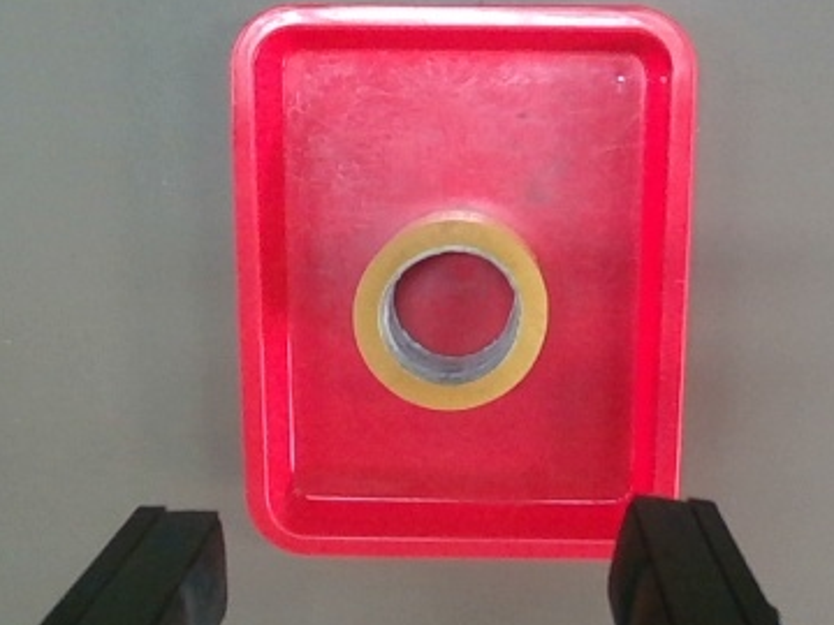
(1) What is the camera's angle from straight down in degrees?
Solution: 15 degrees
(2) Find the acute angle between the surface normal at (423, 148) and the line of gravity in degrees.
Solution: 1 degree
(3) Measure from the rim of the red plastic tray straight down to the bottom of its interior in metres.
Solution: 0.05m
